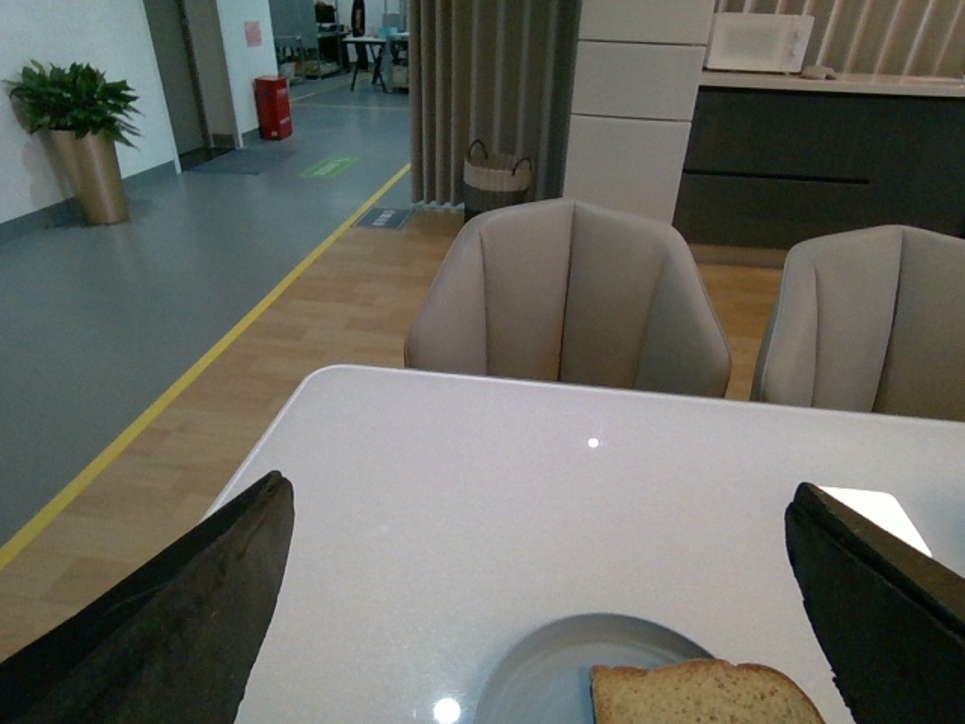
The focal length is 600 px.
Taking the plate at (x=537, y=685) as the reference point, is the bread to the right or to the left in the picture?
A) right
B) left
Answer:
A) right
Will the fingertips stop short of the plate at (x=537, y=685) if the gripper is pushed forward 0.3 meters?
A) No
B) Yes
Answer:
A) No
